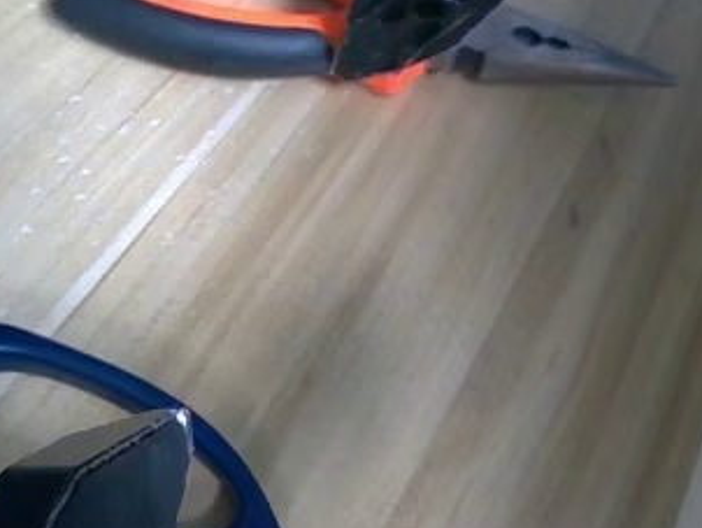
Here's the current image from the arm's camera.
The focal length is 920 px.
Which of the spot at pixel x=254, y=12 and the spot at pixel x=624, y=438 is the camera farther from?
The spot at pixel x=254, y=12 is deeper.
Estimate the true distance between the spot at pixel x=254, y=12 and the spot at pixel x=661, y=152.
That's roughly 11.5 centimetres.
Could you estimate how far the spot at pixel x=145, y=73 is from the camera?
The depth is 23.4 centimetres.
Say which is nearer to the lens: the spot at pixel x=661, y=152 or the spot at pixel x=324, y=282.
The spot at pixel x=324, y=282 is in front.
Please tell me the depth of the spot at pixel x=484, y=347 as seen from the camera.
Depth: 20.8 centimetres.
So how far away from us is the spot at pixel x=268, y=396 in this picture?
Roughly 19.2 centimetres.
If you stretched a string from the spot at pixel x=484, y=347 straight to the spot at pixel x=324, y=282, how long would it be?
Close to 3.9 centimetres.
